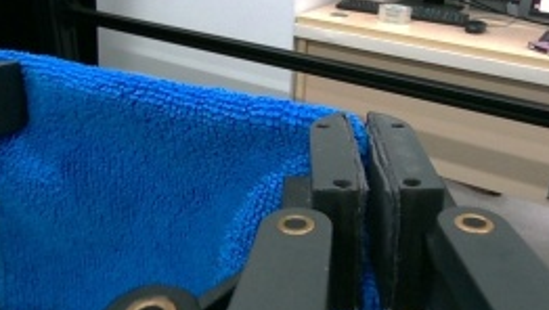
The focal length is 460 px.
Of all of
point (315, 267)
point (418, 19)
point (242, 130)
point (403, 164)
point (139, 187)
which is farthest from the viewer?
point (418, 19)

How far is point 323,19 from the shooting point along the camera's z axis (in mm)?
1353

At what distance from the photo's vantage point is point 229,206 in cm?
13.6

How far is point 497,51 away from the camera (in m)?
1.126

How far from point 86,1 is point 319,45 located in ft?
2.524

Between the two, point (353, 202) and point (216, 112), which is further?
point (216, 112)

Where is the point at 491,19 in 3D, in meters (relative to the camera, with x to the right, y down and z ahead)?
(0.738, -0.459, 1.459)

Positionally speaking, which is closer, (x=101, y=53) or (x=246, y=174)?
(x=246, y=174)

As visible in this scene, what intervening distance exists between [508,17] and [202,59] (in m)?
1.090

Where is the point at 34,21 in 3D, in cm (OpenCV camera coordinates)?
(-79.1, -44.3, 155.0)

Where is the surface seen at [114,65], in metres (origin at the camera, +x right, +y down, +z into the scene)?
(-0.643, -0.363, 1.881)

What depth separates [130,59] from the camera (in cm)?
182.2

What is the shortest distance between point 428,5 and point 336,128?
1.610m

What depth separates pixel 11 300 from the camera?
0.621 ft

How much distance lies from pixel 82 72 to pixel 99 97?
13 mm

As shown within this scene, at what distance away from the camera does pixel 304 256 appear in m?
0.061

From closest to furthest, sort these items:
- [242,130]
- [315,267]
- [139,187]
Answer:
[315,267], [242,130], [139,187]

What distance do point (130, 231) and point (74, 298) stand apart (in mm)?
41

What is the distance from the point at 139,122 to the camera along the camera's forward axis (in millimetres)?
147

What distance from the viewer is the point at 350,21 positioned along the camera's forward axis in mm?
1346

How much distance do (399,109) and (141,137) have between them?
4.237 feet

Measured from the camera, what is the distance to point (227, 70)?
1.603m
